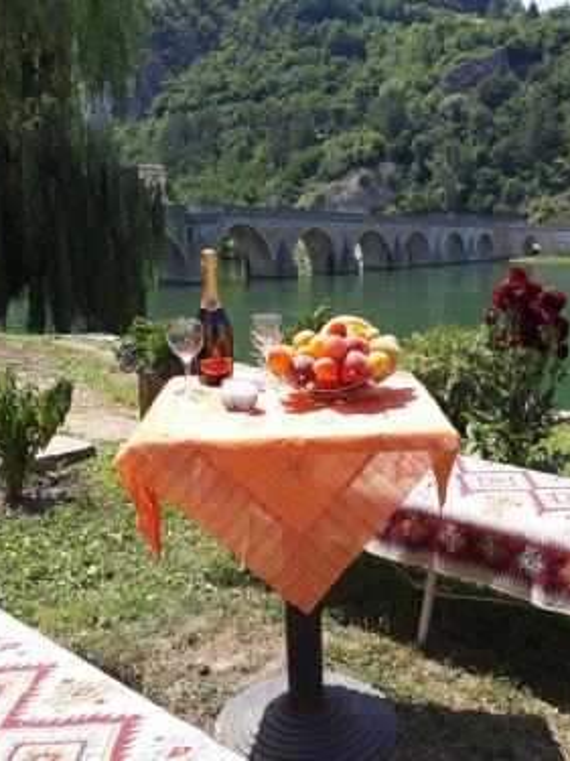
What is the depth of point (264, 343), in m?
3.127
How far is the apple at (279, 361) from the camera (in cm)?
260.7
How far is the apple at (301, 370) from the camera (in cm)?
252.7
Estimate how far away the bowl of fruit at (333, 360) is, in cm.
256.6
